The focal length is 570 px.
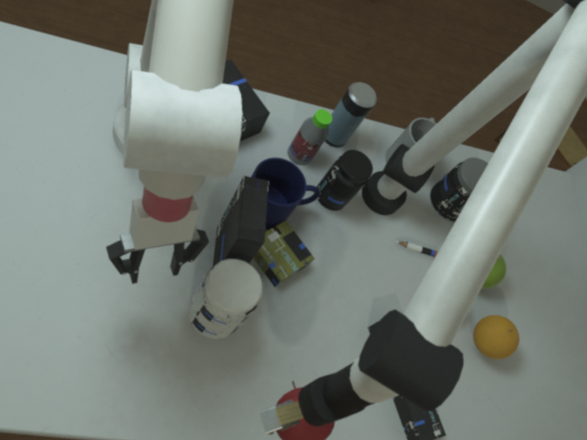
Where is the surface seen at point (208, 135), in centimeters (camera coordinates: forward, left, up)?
(51.6, 7.7, 7.7)

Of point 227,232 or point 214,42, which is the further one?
point 227,232

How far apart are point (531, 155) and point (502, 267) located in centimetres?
54.2

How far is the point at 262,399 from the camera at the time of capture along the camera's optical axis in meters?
0.821

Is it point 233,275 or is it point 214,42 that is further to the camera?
point 233,275

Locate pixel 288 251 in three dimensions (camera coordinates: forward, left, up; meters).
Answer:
(0.909, 0.008, -0.051)

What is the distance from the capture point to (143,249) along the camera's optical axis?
2.212ft

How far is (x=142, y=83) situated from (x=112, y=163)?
1.422ft

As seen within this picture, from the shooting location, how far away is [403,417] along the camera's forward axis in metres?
0.868

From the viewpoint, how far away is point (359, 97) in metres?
0.967

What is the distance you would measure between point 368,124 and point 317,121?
223 millimetres

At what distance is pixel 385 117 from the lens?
8.085 feet

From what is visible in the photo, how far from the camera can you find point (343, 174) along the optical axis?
921 mm

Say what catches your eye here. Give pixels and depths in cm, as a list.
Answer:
- jar (456, 188): 102.2 cm
- can (350, 113): 98.6 cm
- marker (418, 248): 102.3 cm
- box (242, 222): 74.5 cm

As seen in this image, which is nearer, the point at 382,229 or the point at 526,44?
the point at 526,44

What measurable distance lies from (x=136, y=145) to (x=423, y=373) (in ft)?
1.016

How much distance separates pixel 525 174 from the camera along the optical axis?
492 millimetres

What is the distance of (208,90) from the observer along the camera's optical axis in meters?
0.524
